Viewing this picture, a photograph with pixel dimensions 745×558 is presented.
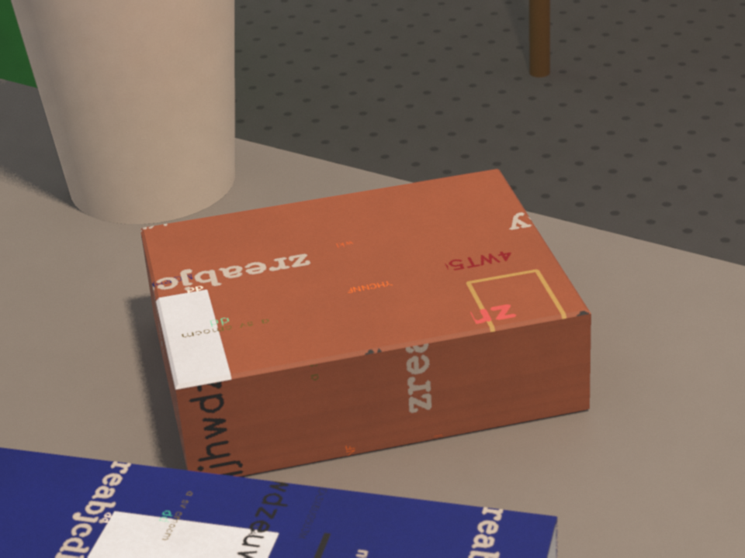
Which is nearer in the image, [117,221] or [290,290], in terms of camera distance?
[290,290]

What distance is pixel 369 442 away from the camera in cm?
36.8

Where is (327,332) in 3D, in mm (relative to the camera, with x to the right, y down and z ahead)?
(-10, 12, 363)

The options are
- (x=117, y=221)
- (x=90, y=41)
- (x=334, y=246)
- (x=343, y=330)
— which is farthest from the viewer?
(x=117, y=221)

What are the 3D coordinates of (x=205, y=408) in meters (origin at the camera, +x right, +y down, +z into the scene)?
(-0.036, 0.028, 0.353)

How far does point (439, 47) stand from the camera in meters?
2.29

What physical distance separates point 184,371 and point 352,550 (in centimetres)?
7.3

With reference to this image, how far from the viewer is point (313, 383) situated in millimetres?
356

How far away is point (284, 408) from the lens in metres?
0.36

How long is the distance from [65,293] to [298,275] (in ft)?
0.28

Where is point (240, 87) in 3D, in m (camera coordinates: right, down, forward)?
(-0.180, -0.262, 2.217)

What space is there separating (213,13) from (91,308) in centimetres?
8.6

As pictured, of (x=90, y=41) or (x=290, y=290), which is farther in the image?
(x=90, y=41)

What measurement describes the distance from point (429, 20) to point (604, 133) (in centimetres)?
43.6

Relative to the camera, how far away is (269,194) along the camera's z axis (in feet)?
1.56

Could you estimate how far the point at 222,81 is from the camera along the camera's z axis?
45.5 centimetres

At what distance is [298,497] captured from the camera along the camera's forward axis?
31.1 centimetres

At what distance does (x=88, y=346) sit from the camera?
414 mm

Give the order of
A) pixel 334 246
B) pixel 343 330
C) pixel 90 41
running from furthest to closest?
1. pixel 90 41
2. pixel 334 246
3. pixel 343 330

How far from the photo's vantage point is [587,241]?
0.44 meters

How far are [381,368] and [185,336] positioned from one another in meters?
0.04

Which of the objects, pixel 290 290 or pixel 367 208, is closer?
pixel 290 290

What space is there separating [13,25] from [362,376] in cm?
189.0
